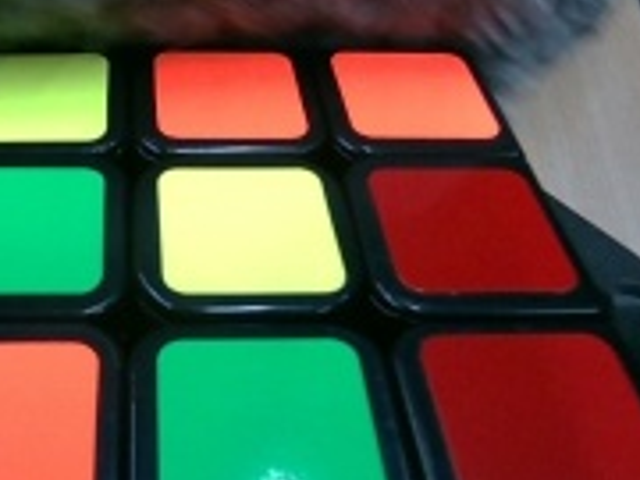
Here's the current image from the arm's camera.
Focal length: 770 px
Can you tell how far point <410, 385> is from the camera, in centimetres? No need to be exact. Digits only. 7
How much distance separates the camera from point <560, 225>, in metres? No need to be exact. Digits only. 0.09
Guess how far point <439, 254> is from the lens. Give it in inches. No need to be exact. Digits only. 3
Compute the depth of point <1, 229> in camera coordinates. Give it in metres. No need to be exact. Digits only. 0.07
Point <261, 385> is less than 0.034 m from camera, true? Nope
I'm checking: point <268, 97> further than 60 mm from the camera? Yep
